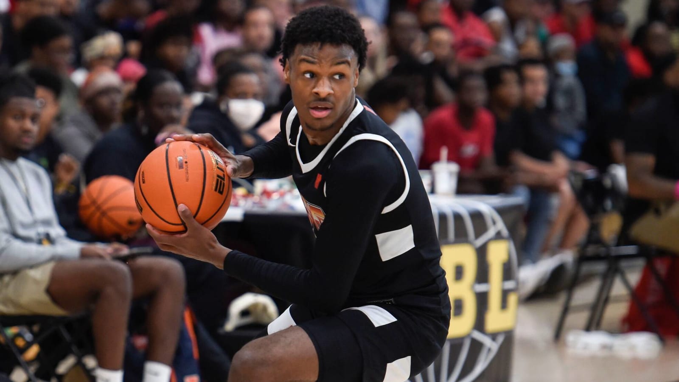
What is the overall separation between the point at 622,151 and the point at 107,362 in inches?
378

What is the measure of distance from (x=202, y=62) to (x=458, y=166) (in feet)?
8.43

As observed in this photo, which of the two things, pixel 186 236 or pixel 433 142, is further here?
pixel 433 142

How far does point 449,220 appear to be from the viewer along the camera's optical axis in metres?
9.01

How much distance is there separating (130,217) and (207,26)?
7.01 m

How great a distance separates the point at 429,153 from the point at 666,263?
2612mm

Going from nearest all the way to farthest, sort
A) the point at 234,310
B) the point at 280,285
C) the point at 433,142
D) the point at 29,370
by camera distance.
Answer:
1. the point at 280,285
2. the point at 29,370
3. the point at 234,310
4. the point at 433,142

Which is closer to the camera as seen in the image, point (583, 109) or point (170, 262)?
point (170, 262)

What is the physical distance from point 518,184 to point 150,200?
30.0ft

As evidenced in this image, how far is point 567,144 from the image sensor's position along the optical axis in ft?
56.3

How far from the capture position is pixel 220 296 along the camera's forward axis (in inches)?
384

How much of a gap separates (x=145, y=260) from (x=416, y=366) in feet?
10.8

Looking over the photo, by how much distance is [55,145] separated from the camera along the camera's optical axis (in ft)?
37.3

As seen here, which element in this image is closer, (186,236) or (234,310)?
(186,236)

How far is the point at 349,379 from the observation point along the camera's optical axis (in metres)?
5.15

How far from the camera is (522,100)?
1623cm

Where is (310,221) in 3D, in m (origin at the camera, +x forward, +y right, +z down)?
(5.80, -0.10, 0.10)

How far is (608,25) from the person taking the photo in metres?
19.7

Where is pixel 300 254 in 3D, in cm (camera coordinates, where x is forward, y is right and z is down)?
(925, -21, 34)

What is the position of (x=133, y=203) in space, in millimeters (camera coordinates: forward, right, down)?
(8719, -1045, 64)

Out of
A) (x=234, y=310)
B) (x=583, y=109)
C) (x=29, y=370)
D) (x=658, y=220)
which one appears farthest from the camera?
(x=583, y=109)

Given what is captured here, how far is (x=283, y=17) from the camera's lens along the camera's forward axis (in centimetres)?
1678

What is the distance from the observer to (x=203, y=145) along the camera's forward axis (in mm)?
5844
